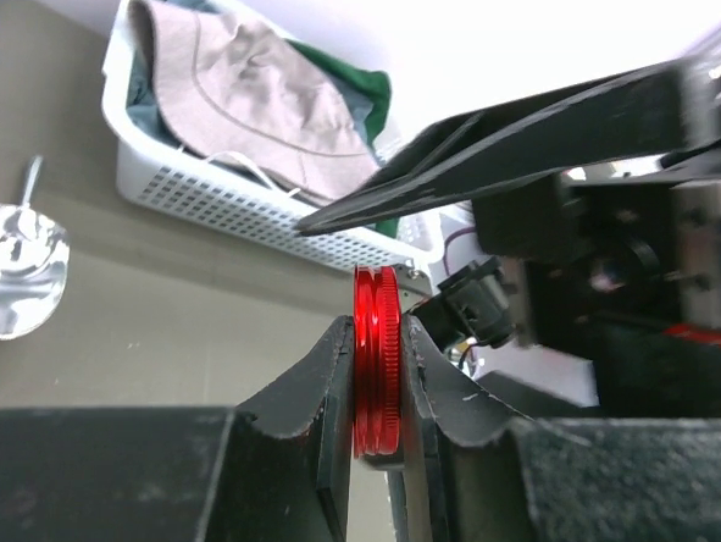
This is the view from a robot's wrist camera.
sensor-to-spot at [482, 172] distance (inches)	5.6
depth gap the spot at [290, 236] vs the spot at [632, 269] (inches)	11.8
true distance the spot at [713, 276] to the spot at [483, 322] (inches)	13.7
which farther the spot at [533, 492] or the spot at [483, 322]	spot at [483, 322]
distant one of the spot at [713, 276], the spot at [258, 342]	spot at [258, 342]
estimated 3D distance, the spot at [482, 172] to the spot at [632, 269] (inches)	2.7
